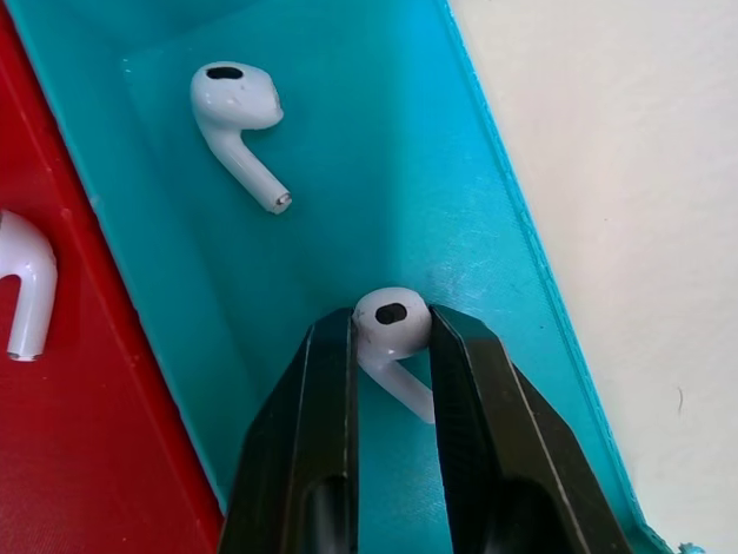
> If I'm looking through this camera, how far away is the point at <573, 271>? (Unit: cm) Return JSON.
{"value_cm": 11.2}
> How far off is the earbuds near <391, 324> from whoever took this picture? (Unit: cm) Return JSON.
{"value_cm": 9.1}
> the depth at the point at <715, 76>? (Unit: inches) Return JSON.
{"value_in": 4.5}
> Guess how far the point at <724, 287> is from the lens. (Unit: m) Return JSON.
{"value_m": 0.116}
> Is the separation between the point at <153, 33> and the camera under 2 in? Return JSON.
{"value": false}
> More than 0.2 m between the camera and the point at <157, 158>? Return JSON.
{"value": false}
